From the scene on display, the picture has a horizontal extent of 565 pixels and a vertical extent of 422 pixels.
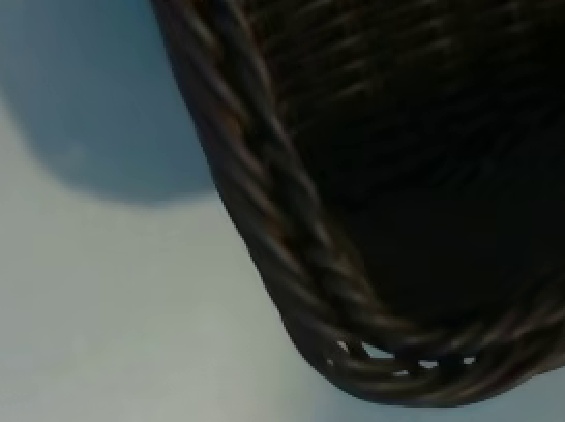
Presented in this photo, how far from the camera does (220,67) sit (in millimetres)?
237

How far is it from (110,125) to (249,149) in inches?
4.63

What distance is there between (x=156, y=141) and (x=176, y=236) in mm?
33

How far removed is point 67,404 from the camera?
35.8cm

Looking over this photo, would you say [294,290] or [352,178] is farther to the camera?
[352,178]

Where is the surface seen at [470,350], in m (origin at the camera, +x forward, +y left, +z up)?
(0.253, -0.045, -0.033)

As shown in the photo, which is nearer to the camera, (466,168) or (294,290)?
(294,290)

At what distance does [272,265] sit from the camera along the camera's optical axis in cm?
24.7

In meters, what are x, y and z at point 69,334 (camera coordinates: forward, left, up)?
(0.354, 0.070, -0.041)

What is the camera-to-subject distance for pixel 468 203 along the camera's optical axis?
1.067ft

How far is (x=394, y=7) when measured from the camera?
347 mm

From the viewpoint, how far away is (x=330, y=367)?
25.4cm

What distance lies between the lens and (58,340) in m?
0.353

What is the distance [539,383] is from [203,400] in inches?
5.43

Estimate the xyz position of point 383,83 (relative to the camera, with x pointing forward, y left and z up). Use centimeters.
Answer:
(34.9, -3.3, 4.1)

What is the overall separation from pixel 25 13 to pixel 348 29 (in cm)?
10.0

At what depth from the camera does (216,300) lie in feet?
1.212

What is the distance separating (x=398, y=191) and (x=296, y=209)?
107 millimetres

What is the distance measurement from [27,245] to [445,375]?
0.153 meters

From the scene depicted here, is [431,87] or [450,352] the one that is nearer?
[450,352]

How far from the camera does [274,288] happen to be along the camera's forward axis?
249 millimetres
